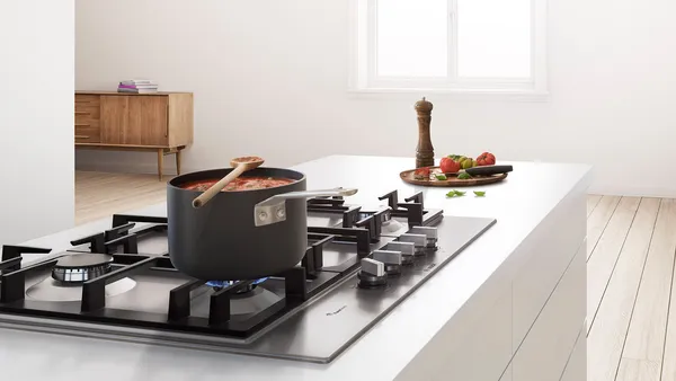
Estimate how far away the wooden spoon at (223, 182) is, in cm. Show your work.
Edges: (192, 204), (259, 157)
Real span across the line of sight ≈ 8.6 cm
Span in pixels = √((259 - 192)² + (204 - 157)²) = 82 px
Focal length ≈ 870 px
Distance from the camera = focal length × real span / span in pixels = 870 × 8.6 / 82 = 91.2 cm
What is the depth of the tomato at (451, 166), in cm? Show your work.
Edges: (439, 165), (460, 165)
Real span across the line of sight ≈ 5.3 cm
Span in pixels = 460 - 439 = 21 px
Distance from the camera = focal length × real span / span in pixels = 870 × 5.3 / 21 = 219.6 cm
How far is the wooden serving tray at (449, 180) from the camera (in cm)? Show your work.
Edges: (399, 175), (504, 179)
Real span across the line of sight ≈ 25.1 cm
Span in pixels = √((504 - 399)² + (179 - 175)²) = 105 px
Distance from the camera = focal length × real span / span in pixels = 870 × 25.1 / 105 = 208.0 cm
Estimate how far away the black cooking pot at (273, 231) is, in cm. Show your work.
Edges: (166, 199), (355, 193)
Real span across the line of sight ≈ 19.8 cm
Span in pixels = √((355 - 166)² + (199 - 193)²) = 189 px
Distance from the camera = focal length × real span / span in pixels = 870 × 19.8 / 189 = 91.1 cm
